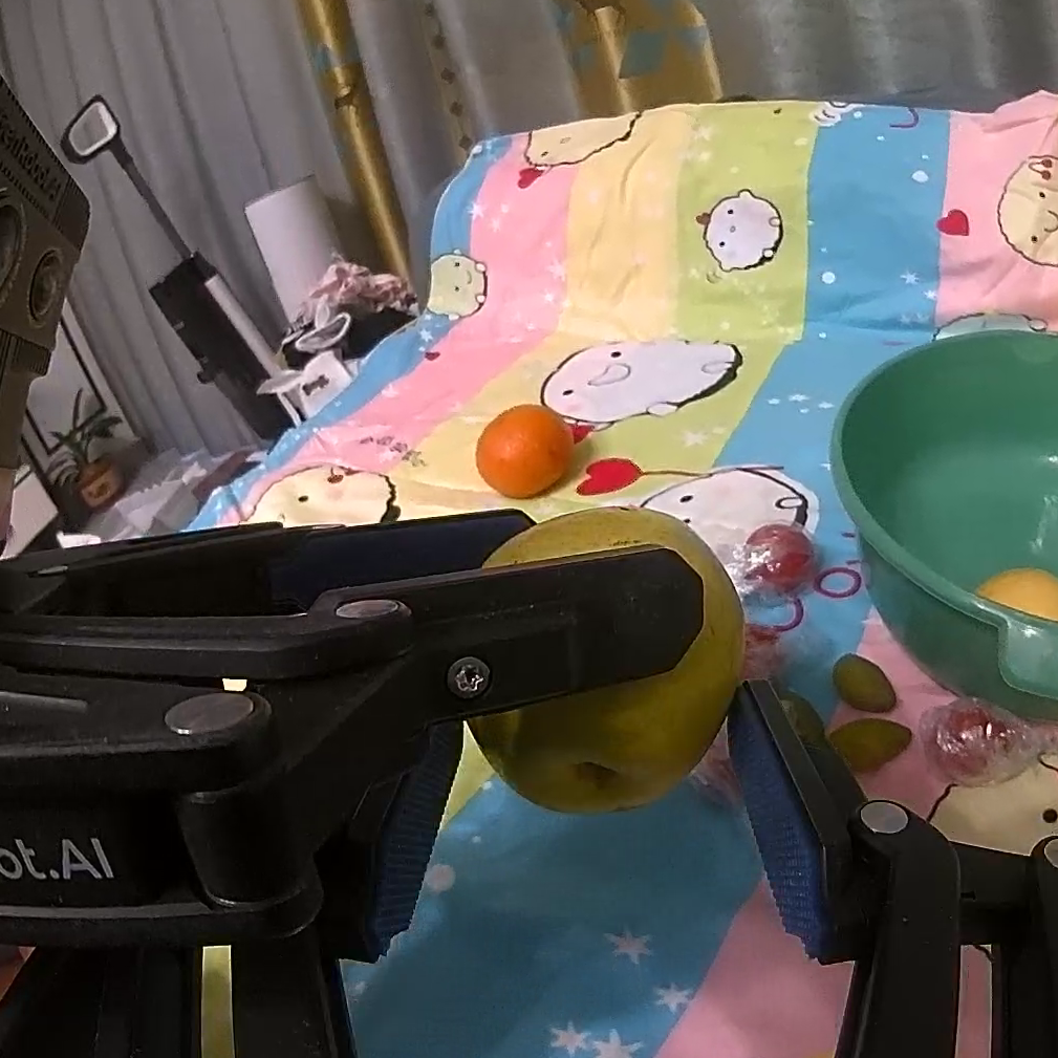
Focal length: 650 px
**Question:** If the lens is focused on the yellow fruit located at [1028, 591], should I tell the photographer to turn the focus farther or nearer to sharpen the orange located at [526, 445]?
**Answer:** farther

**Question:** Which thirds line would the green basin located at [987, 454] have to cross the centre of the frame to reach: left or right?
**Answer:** left

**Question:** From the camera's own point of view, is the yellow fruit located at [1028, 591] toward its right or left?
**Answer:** right

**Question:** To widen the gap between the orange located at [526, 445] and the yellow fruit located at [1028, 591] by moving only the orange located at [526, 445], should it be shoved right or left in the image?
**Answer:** left

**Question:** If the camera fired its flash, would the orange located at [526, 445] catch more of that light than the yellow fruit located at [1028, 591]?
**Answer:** no

